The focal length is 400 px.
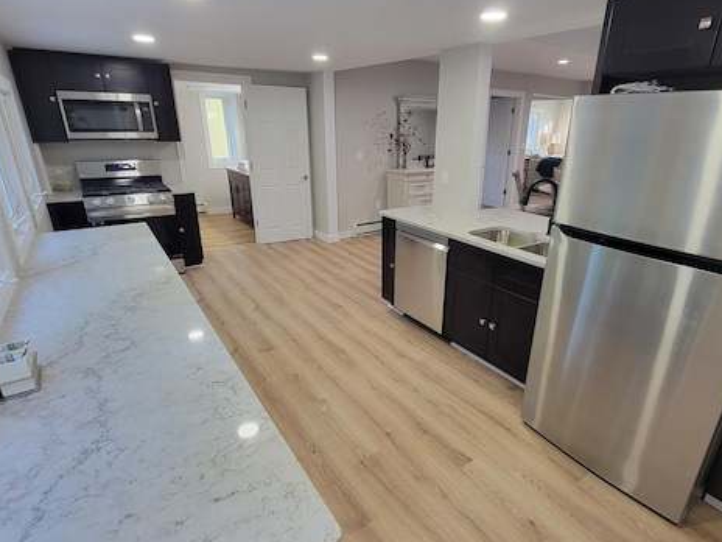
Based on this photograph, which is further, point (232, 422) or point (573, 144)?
point (573, 144)

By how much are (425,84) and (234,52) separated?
3035mm

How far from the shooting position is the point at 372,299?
387 cm

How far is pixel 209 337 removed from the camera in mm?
1468

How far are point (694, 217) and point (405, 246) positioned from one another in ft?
6.47

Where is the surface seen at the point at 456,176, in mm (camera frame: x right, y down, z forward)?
(908, -875, 3750)

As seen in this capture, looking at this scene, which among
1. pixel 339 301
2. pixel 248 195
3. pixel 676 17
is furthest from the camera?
pixel 248 195

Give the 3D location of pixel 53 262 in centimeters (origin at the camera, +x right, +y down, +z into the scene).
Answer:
(-166, -4, 231)

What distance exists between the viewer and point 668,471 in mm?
1572

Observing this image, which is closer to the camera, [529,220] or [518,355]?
[518,355]

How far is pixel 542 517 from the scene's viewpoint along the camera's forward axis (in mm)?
1666

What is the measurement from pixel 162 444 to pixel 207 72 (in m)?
4.83

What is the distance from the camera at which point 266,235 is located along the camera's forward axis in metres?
5.62

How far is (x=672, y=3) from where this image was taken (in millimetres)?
1578

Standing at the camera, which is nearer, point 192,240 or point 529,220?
point 529,220

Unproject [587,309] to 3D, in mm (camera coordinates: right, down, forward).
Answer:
(1016, 172, 1740)

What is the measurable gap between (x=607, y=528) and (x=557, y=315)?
914mm

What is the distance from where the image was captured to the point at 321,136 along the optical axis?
212 inches

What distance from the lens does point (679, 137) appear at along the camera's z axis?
137 cm

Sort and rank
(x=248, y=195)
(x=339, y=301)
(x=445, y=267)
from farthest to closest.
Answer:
1. (x=248, y=195)
2. (x=339, y=301)
3. (x=445, y=267)

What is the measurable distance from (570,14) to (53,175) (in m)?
4.80

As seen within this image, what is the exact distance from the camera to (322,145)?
539 centimetres

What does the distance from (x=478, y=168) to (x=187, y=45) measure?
2738mm
